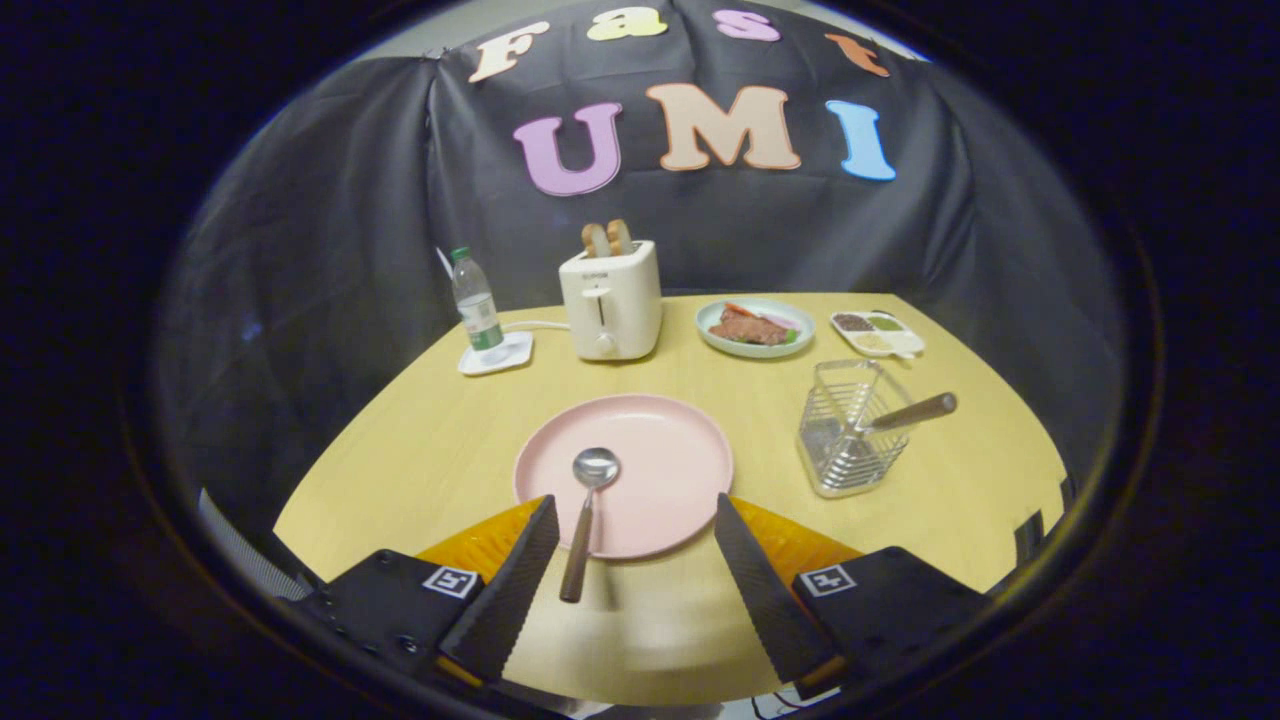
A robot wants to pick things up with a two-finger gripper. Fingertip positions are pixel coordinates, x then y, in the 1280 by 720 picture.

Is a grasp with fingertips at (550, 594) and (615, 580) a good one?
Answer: Yes

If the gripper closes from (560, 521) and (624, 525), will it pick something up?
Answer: Yes

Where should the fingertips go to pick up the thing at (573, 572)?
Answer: [[568, 540], [609, 540]]

